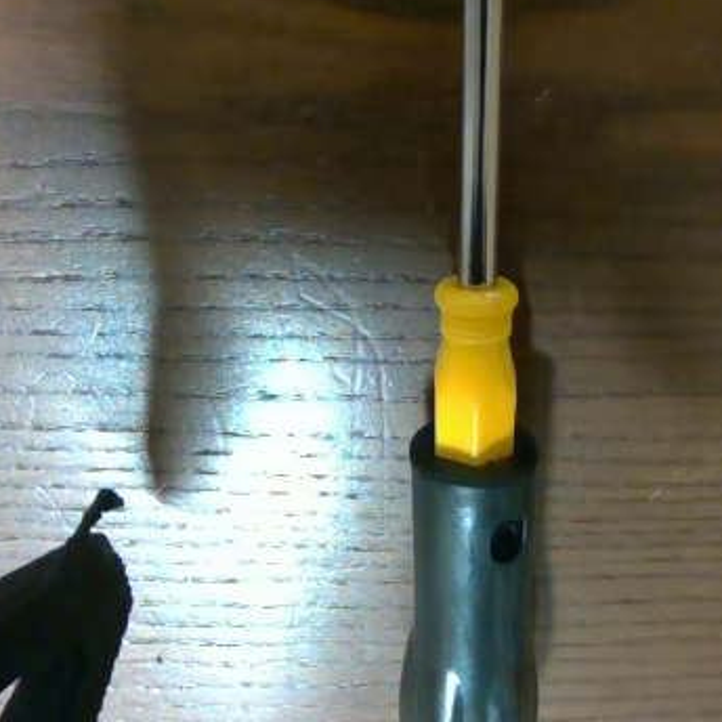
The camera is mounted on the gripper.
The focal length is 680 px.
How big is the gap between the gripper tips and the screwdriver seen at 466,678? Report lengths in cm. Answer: Approx. 1.8 centimetres
